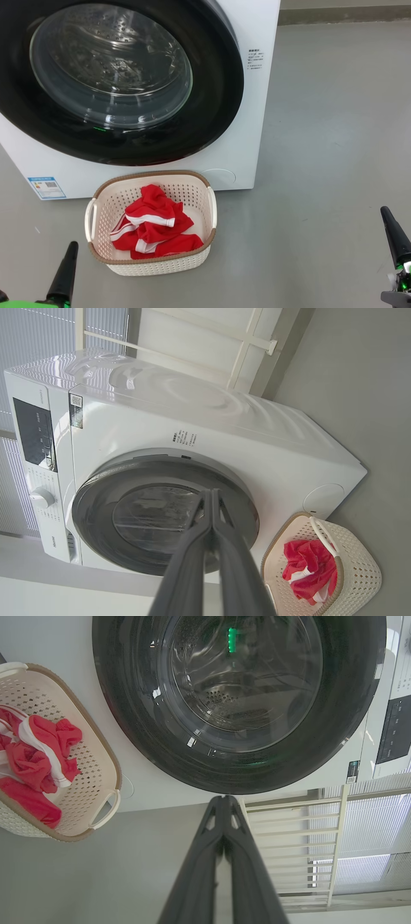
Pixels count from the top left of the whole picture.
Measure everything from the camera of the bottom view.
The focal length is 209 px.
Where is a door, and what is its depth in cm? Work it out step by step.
Position in the image: (135, 722)
Edge pixels: (108, 705), (369, 705)
Size in pixels = 369 - 108 = 261 px
Real size ~ 47.3 cm
Depth = focal length * real size / size in pixels = 209 * 47.3 / 261 = 37.9 cm
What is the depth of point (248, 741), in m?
0.47
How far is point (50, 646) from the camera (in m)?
0.37
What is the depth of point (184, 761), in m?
0.46
